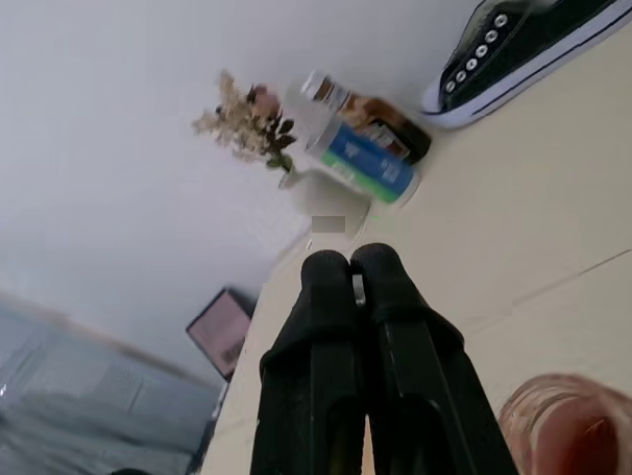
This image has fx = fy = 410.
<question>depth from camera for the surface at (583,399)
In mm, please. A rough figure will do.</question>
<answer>156</answer>
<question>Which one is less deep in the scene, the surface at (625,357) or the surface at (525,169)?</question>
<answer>surface at (625,357)</answer>
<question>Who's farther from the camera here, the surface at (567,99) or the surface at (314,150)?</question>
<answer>surface at (314,150)</answer>
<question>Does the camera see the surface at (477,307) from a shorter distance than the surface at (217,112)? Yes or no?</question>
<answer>Yes.</answer>
